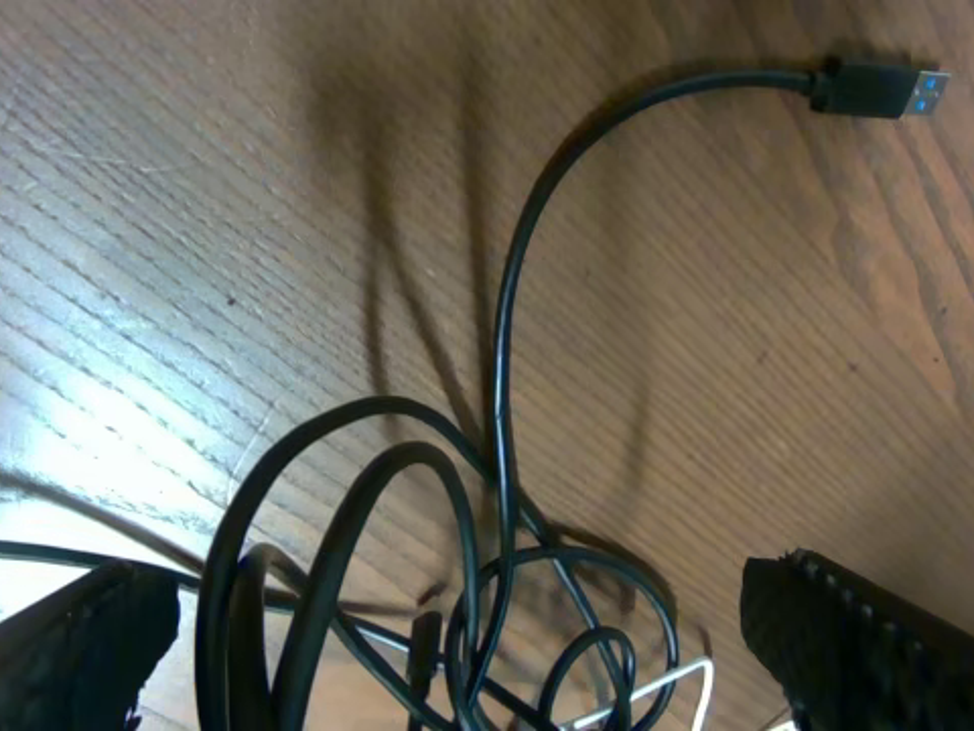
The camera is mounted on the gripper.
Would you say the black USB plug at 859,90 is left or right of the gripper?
right
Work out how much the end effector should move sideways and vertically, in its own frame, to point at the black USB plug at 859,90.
0.115 meters to the right, 0.061 meters up
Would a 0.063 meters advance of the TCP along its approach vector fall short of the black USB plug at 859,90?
yes
